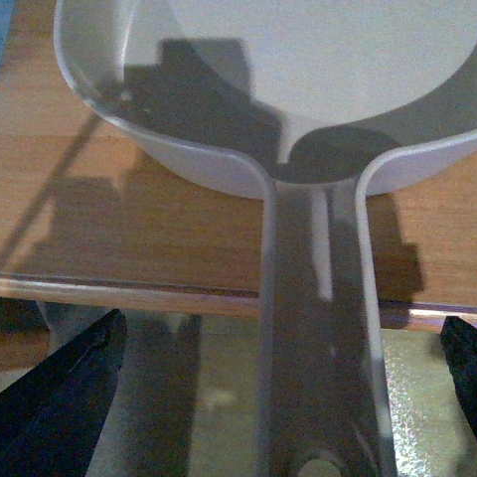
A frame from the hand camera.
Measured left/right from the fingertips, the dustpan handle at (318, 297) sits 1.2 cm to the right.
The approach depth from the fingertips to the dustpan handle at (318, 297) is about 1.4 cm.
